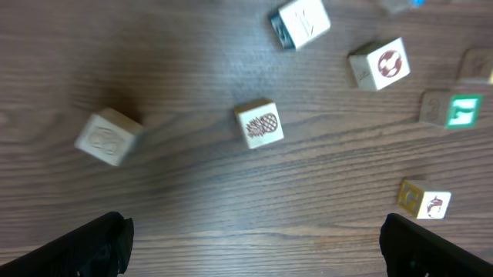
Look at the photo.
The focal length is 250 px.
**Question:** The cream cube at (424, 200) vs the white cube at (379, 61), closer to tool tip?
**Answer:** The white cube

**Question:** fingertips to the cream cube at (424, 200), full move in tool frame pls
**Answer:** 17.3 cm to the right, then 8.8 cm down, then 12.1 cm forward

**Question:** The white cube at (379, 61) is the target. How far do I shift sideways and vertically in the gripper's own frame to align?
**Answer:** 10.4 cm to the right, then 4.1 cm up

